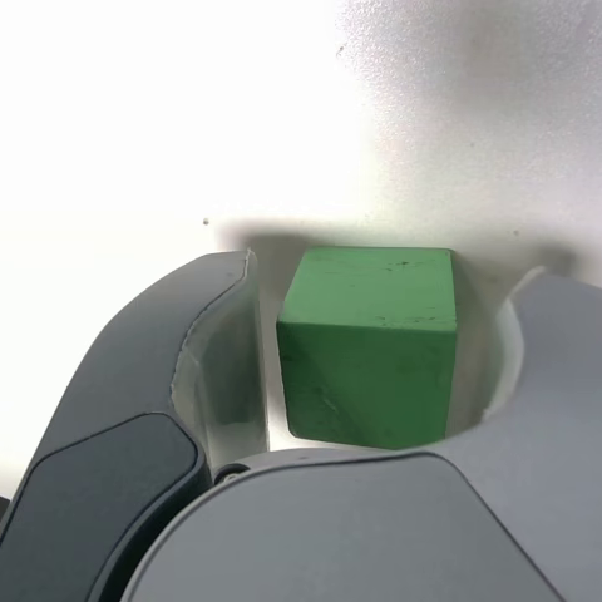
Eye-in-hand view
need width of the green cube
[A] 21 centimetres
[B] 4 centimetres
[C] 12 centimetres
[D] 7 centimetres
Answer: [B]
